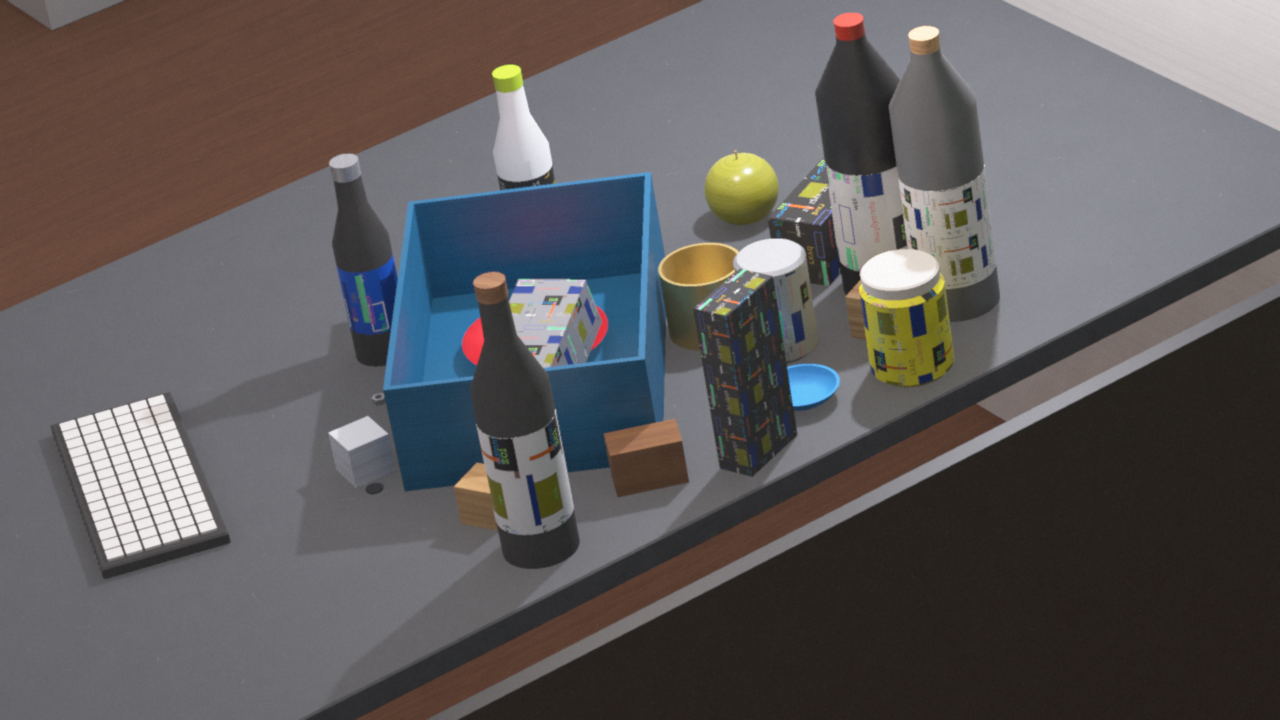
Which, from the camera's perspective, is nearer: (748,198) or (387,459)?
(387,459)

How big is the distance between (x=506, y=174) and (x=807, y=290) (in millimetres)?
392

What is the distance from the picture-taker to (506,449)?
3969 millimetres

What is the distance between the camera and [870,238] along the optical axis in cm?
432.2

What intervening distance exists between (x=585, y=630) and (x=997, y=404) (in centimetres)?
63.7

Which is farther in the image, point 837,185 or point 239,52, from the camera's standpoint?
point 239,52

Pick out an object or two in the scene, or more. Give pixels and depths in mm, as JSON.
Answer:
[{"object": "bowl", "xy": [811, 385], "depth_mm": 4241}, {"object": "bottle", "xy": [363, 264], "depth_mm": 4345}]

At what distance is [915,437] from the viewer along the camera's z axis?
5310 millimetres

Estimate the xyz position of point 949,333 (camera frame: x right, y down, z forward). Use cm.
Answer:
(31.0, -2.7, 421.4)

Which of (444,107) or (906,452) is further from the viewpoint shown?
(444,107)

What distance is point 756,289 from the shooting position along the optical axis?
13.316 ft

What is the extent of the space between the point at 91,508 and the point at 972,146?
37.66 inches

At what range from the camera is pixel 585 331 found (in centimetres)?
429.5

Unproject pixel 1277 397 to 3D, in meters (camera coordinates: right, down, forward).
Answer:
(0.619, 0.036, 4.081)

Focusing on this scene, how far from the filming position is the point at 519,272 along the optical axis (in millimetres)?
4491

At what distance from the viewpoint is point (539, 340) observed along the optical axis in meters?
4.25

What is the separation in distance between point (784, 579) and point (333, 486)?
613 mm

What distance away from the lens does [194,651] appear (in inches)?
157.69
